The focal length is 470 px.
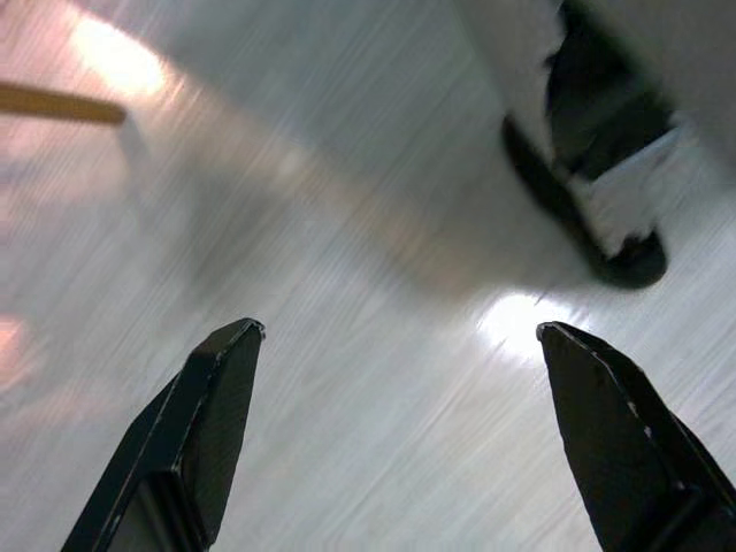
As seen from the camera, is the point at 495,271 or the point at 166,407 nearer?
the point at 166,407

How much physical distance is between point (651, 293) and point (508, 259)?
0.133 m

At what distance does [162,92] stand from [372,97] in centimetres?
23.5

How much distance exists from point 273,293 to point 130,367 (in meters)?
0.188

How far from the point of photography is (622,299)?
436 millimetres

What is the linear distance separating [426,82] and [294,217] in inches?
7.41

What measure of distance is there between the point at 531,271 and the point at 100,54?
52.6cm

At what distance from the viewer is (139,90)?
1.699 ft

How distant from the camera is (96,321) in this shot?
52.9 cm

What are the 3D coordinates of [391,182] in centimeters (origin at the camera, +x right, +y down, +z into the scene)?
(2.0, -9.2, 46.8)

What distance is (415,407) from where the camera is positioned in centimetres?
47.1

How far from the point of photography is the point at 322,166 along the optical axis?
481mm

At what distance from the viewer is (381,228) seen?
47.0 centimetres

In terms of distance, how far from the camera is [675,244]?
428 millimetres

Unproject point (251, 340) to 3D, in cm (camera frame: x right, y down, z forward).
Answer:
(-2.6, 1.5, 10.3)

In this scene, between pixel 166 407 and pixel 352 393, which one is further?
pixel 352 393

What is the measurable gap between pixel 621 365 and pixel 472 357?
15.19 inches

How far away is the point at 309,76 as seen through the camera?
0.484m

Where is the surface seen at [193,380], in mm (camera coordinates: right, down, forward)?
(-30, 18, 78)

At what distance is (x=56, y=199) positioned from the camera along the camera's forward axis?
53.8cm
